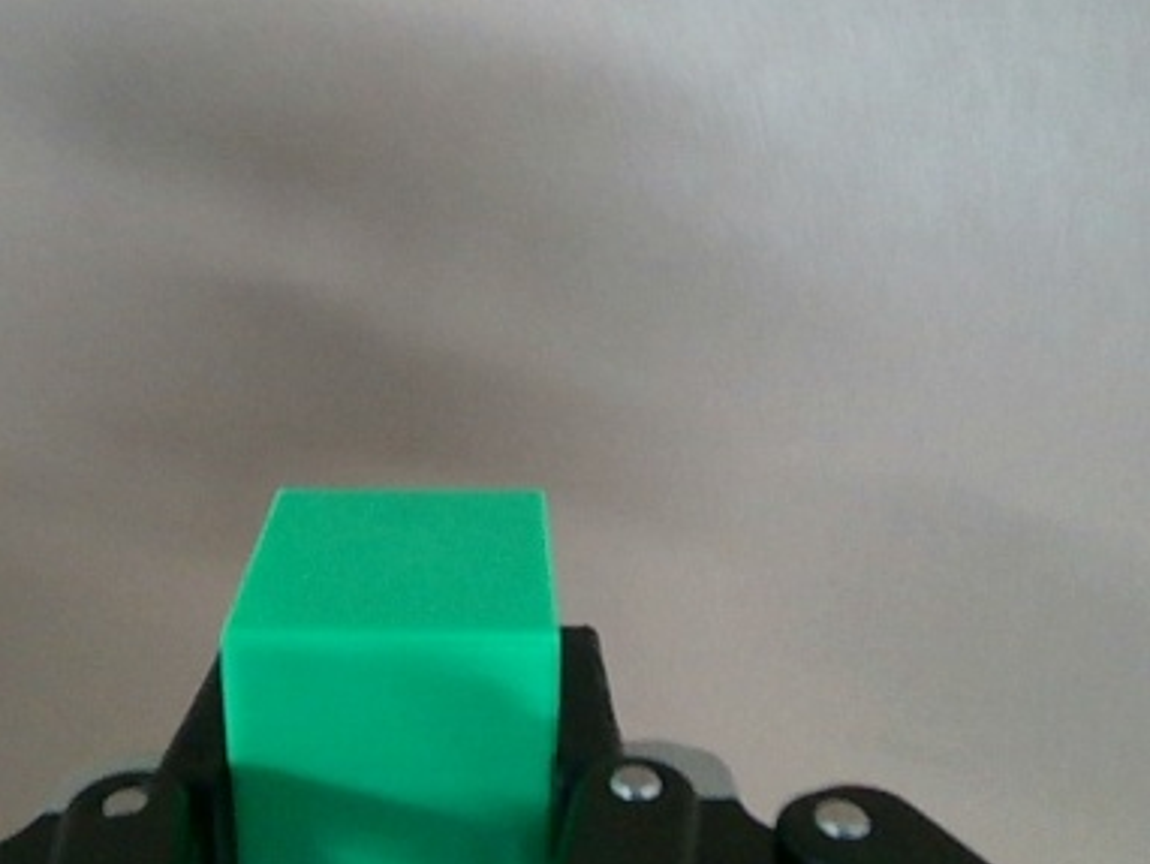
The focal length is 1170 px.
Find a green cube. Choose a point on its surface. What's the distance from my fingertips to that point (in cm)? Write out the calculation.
Where the fingertips would meet: pixel (409, 690), depth ≈ 16.4 cm
Green cube: pixel (389, 654), depth ≈ 11.5 cm
Ahead = object depth - fingertip depth = 11.5 - 16.4 = -4.9 cm
Right of the fingertips ≈ 0.1 cm
Down from the fingertips ≈ -2.1 cm
Distance = √(ahead² + right² + down²) = √((-4.9)² + 0.1² + (-2.1)²) = 5.3 cm
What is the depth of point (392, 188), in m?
0.268
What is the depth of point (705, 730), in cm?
28.4
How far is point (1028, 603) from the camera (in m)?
0.270
